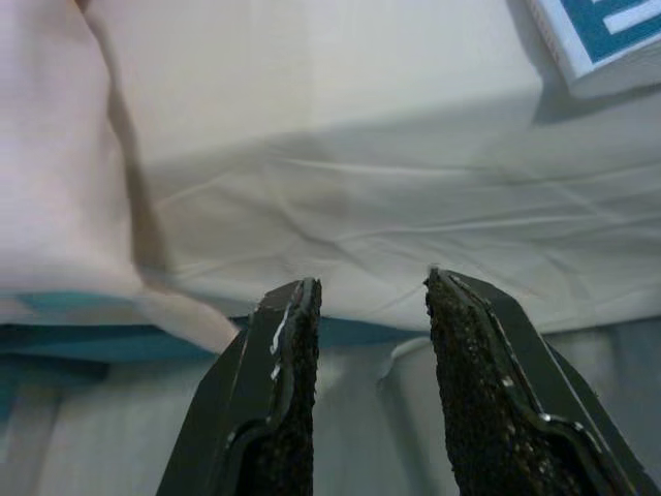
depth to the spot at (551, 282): 24.2 cm
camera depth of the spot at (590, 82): 13.7 cm
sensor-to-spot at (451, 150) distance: 16.6 cm
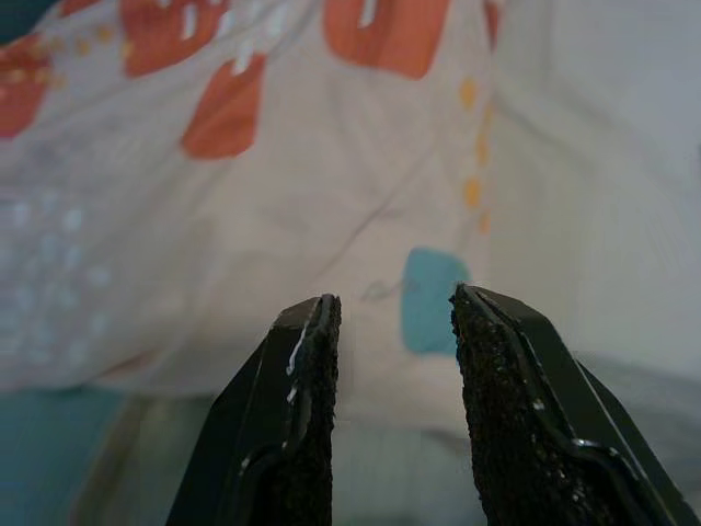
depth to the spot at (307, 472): 6.9 cm
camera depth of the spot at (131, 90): 23.2 cm
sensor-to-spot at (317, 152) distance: 20.8 cm
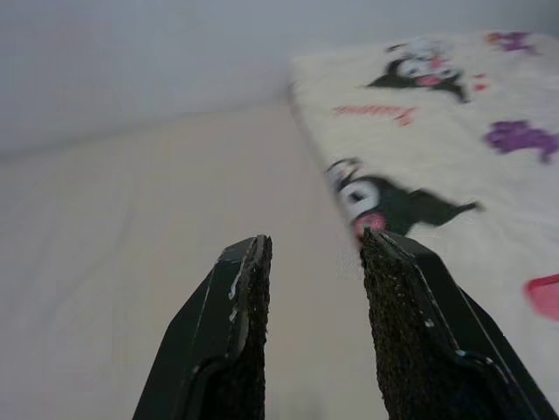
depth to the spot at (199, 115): 83.1 cm
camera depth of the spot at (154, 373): 6.1 cm
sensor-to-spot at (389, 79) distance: 73.8 cm
